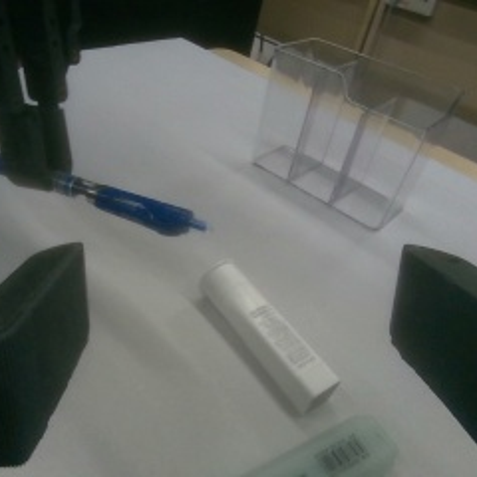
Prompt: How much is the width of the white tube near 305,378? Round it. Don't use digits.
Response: two centimetres

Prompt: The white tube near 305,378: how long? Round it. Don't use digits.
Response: nine centimetres

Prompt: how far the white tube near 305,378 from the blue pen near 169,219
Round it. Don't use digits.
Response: ten centimetres

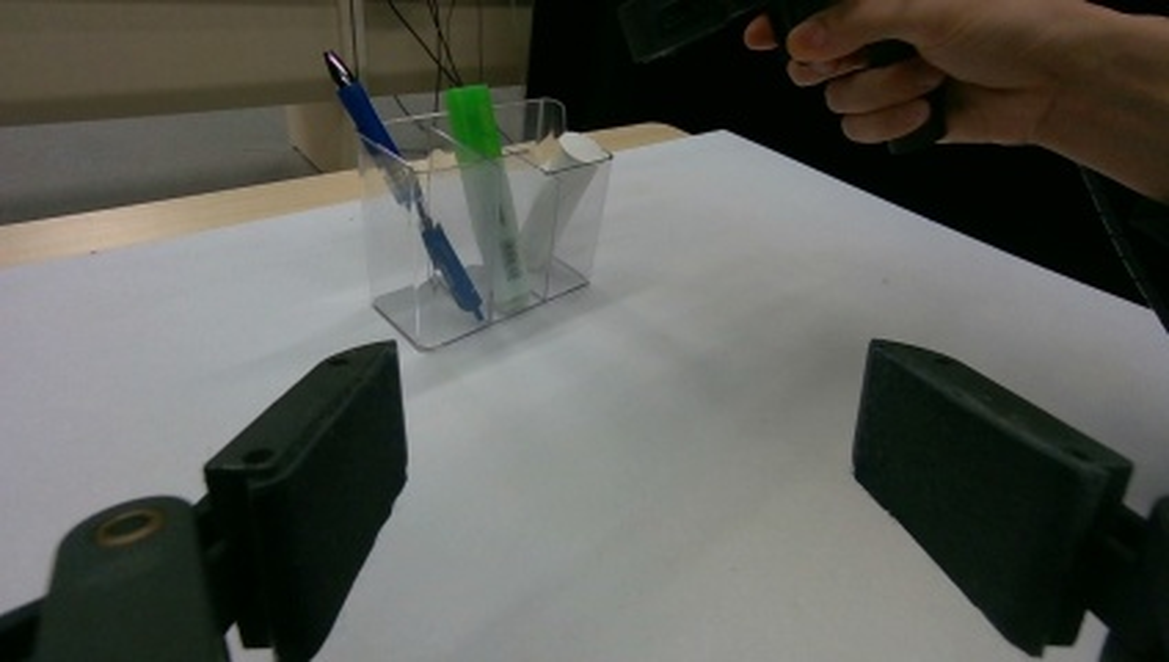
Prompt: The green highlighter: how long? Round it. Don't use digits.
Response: twelve centimetres

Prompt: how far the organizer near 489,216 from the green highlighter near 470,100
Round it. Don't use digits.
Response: six centimetres

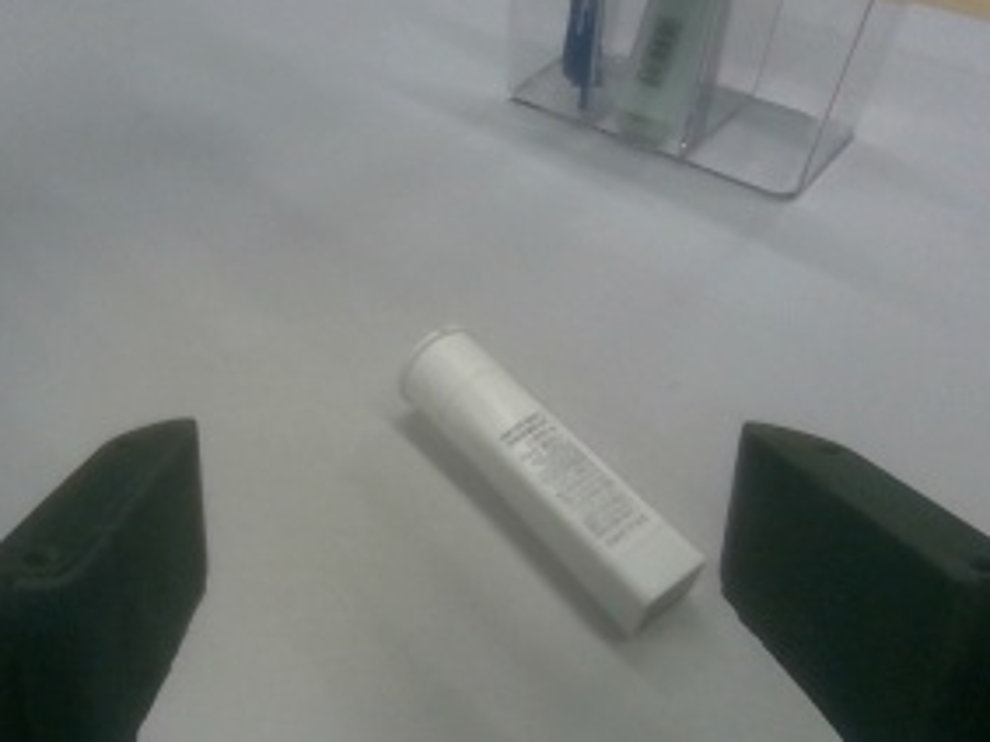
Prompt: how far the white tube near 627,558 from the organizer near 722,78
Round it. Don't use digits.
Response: eighteen centimetres

